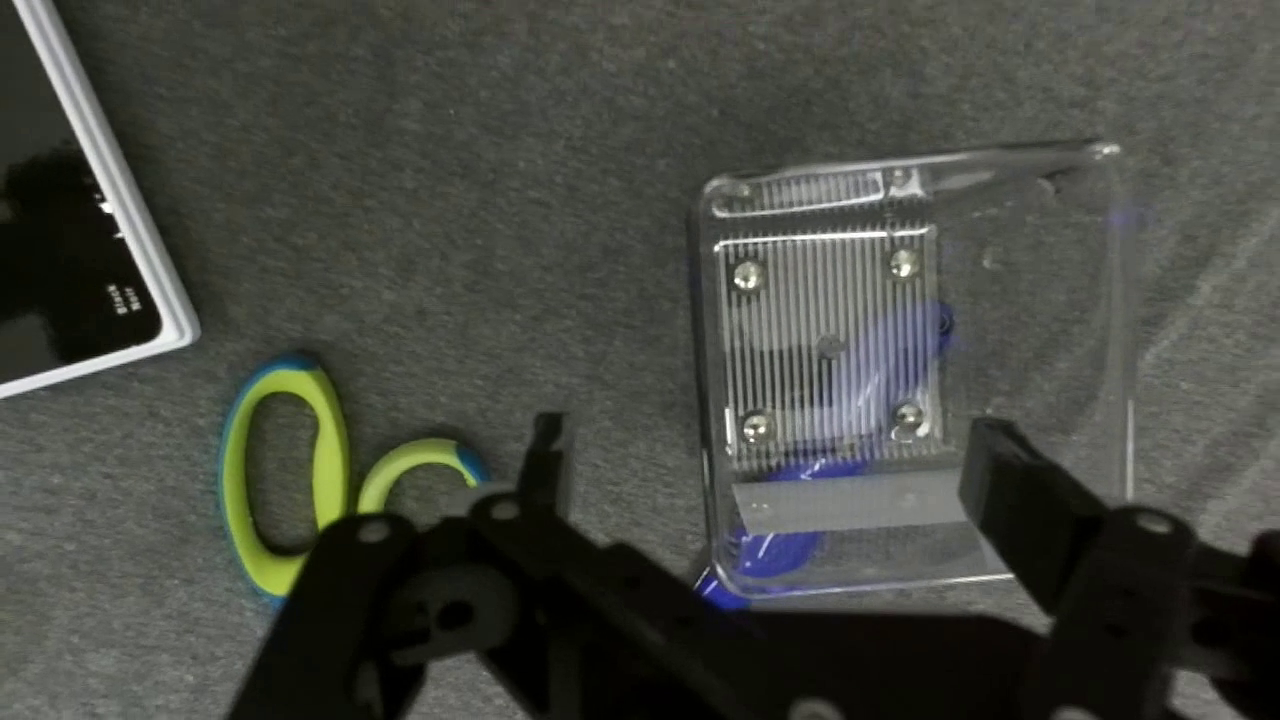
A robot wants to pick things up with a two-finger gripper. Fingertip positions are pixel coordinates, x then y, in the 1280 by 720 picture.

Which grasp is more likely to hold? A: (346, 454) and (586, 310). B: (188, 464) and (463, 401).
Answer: B

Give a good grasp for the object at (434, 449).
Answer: [[212, 377], [462, 526]]

